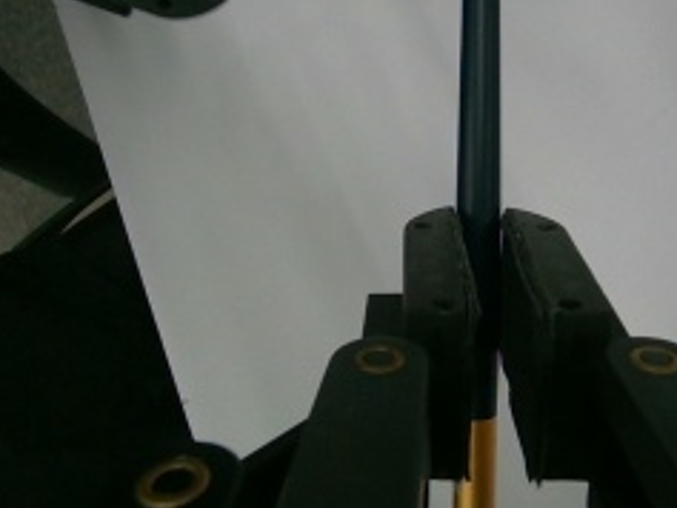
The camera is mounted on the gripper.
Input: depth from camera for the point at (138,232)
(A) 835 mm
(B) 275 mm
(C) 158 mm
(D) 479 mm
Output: (B)
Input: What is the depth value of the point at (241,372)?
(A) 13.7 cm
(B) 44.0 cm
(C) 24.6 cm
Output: (C)
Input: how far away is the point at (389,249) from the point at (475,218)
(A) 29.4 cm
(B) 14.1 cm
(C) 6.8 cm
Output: (B)
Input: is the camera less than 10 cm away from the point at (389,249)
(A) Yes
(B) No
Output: (B)
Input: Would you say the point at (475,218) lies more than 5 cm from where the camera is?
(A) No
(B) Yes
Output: (B)
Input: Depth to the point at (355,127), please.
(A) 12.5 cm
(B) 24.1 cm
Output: (B)
